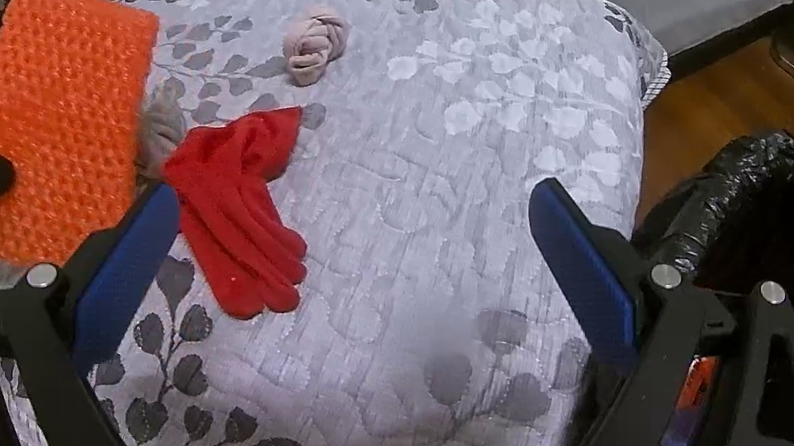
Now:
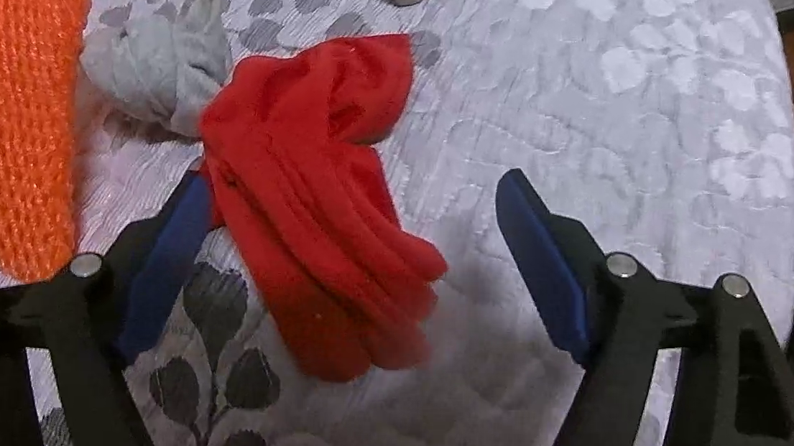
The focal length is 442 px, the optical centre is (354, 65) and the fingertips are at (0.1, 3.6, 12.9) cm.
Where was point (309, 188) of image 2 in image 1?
[225, 202]
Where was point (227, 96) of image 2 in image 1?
[180, 153]
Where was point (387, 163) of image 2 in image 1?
[280, 190]
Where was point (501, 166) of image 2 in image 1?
[356, 189]
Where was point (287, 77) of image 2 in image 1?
[219, 139]
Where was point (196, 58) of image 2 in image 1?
[160, 129]
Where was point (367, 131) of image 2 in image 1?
[267, 171]
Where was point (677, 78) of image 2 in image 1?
[507, 120]
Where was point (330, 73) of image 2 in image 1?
[245, 136]
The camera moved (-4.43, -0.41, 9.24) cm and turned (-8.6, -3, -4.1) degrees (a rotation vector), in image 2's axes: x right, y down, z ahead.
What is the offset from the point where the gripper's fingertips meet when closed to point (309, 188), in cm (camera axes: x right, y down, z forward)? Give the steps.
Same point in image 1: (225, 202)
Lens distortion: too large to triangulate
Depth ≈ 12.3 cm
Right of the camera = (x - centre x) · depth / focal length = (309 - 354) · 12.3 / 442 = -1.3 cm
Down from the camera = (y - centre y) · depth / focal length = (188 - 65) · 12.3 / 442 = 3.4 cm
From the fingertips = (right, down, depth) - fingertips = (-1.3, 3.4, 12.3) - (0.1, 3.6, 12.9) = (-1.4, -0.2, -0.6) cm
Between the fingers? yes
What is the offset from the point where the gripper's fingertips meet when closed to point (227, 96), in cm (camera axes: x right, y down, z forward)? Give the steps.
Same point in image 1: (180, 153)
Lens distortion: too large to triangulate
Depth ≈ 15.6 cm
Right of the camera = (x - centre x) · depth / focal length = (227 - 354) · 15.6 / 442 = -4.5 cm
Down from the camera = (y - centre y) · depth / focal length = (96 - 65) · 15.6 / 442 = 1.1 cm
From the fingertips = (right, down, depth) - fingertips = (-4.5, 1.1, 15.6) - (0.1, 3.6, 12.9) = (-4.6, -2.5, 2.7) cm
Between the fingers? no
